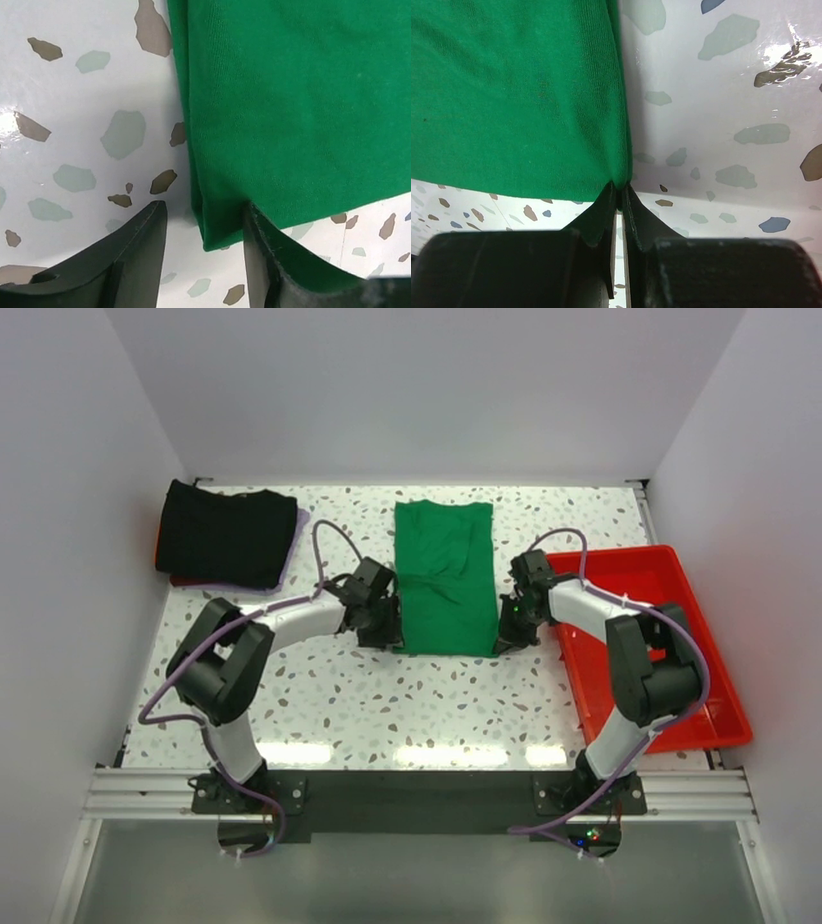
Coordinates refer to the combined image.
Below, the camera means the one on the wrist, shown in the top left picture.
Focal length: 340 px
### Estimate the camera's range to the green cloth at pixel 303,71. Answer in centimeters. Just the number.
13

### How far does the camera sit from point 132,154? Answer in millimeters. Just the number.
137

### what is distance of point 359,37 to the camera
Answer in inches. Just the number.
5

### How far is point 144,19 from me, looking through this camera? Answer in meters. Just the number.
0.12

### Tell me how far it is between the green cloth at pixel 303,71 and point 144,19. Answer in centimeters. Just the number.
6

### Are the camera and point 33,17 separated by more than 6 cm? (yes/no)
yes

